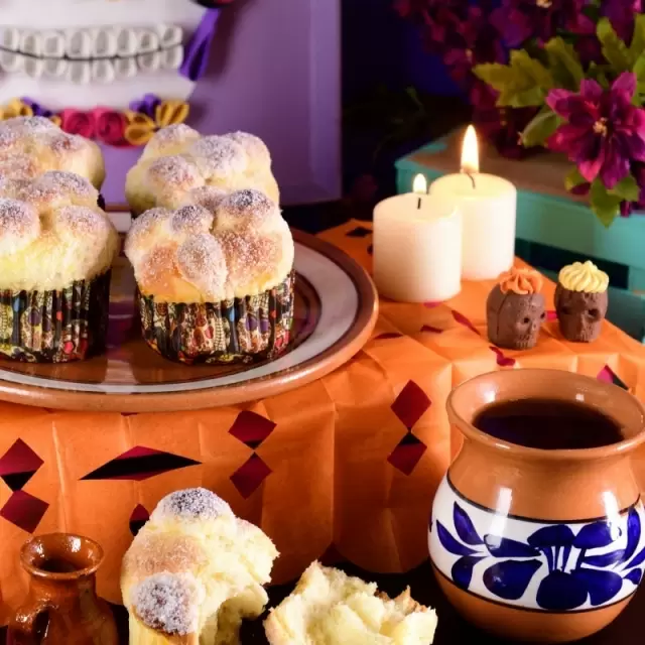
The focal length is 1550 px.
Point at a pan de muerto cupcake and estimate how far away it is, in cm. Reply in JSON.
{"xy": [214, 278], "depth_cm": 70.0}
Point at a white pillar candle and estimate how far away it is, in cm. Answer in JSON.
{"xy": [481, 215], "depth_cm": 82.4}
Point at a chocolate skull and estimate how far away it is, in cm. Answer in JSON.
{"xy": [514, 318], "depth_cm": 74.4}
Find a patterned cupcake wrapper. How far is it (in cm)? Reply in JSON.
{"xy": [222, 328], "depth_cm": 71.2}
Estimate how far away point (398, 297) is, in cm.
80.9
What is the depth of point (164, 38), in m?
0.910
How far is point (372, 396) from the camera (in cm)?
71.3
